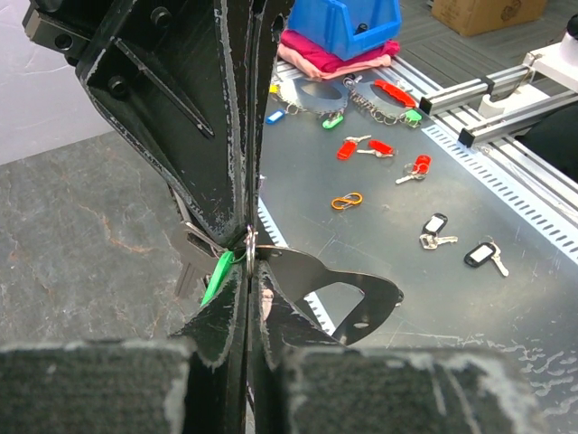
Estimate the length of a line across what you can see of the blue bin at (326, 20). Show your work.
Real size ≈ 23.5 cm
Opposite edges: (293, 30), (398, 30)
Size in the image = 398 - 293 = 105 px
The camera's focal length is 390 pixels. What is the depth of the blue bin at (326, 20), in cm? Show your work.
Distance = focal length · real size / size in the image = 390 · 23.5 / 105 = 87.3 cm
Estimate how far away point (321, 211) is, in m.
0.617
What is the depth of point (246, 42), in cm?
12.8
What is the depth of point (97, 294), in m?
0.552
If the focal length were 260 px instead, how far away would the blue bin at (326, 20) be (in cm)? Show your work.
Distance = focal length · real size / size in the image = 260 · 23.5 / 105 = 58.2 cm
